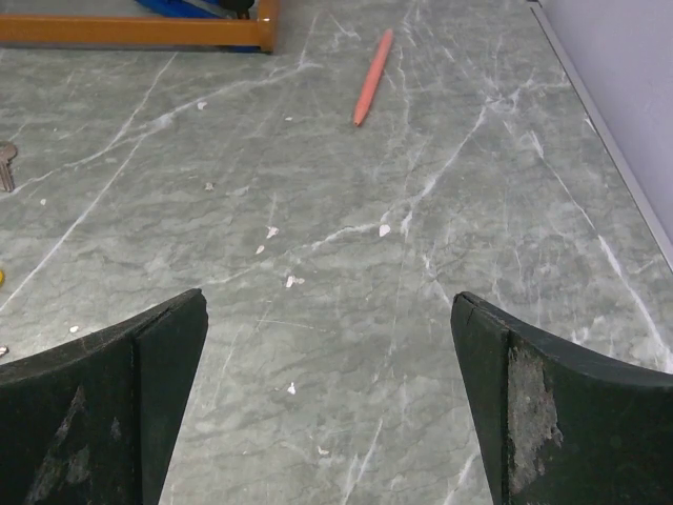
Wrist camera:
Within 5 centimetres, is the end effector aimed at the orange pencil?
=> Nope
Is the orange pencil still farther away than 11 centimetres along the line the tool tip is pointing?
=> Yep
